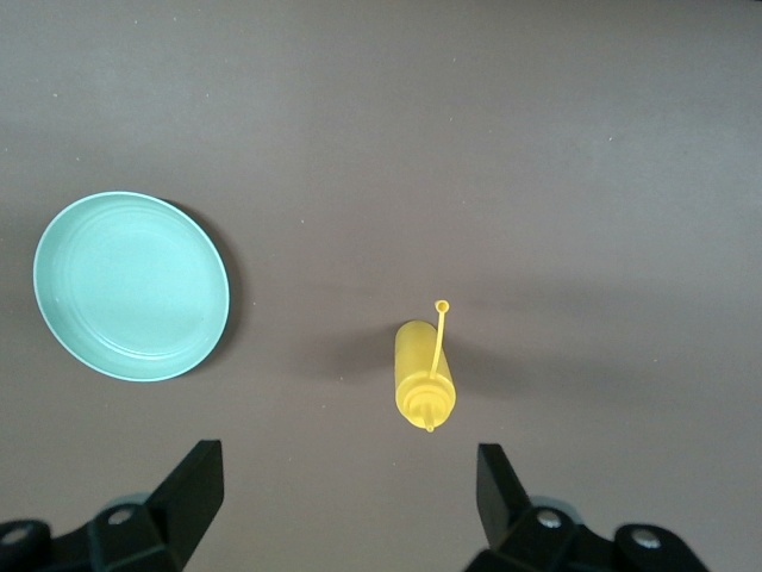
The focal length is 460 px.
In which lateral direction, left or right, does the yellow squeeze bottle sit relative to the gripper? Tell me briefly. Compared with the jaws, the yellow squeeze bottle is off to the right.
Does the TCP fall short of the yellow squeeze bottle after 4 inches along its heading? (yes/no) yes
